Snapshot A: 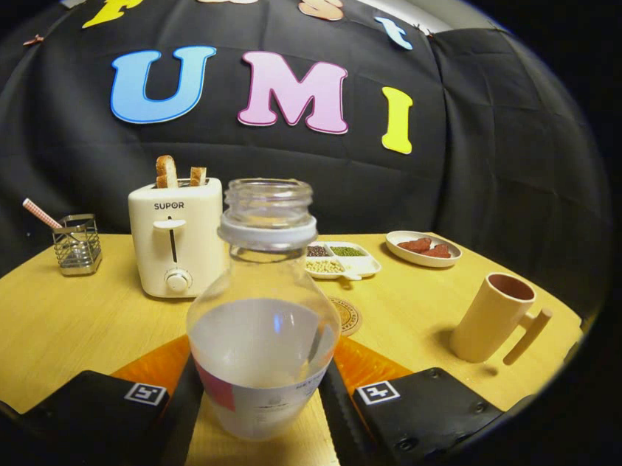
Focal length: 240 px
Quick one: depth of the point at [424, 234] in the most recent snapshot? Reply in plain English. 644 millimeters, roughly.
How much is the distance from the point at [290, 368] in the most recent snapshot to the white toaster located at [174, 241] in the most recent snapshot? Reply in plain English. About 233 millimeters.
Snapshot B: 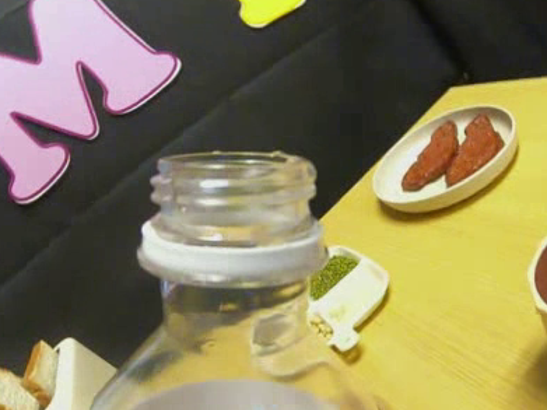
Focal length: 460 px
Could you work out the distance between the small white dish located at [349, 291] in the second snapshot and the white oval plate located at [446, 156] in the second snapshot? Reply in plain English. roughly 260 millimeters
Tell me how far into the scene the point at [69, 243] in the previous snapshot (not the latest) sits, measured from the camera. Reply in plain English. Maybe 250 millimeters.
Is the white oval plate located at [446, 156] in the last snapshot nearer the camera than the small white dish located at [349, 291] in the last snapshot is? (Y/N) N.
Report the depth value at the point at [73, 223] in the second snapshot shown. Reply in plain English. The depth is 641 millimeters.
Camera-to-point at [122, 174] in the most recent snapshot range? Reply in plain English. It's about 677 millimeters away.
